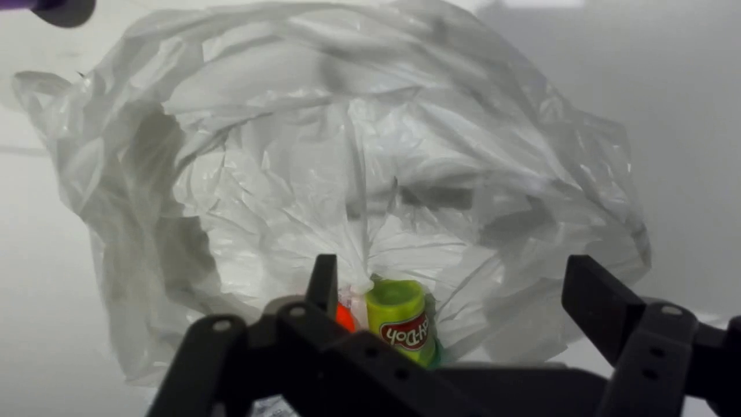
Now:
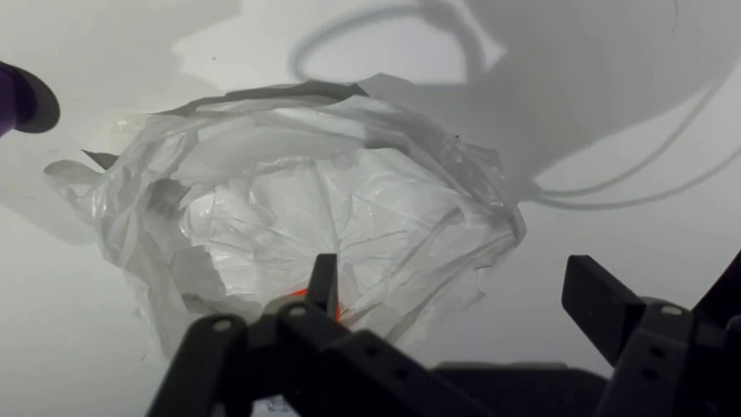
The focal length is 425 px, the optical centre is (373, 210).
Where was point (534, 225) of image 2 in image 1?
hidden
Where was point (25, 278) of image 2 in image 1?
out of view
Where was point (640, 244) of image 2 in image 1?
out of view
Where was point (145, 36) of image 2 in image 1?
out of view
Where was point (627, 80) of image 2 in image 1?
out of view
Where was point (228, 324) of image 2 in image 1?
on the gripper
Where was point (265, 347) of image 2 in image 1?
on the gripper
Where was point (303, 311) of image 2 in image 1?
on the gripper
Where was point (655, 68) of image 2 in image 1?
out of view
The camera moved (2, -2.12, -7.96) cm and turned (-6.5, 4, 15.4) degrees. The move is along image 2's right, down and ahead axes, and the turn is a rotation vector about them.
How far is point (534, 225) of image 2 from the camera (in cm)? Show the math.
In image 1: hidden, so can't triangulate
Depth ≈ 39.5 cm
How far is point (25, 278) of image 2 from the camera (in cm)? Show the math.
In image 1: out of view, so can't triangulate
Depth ≈ 36.9 cm
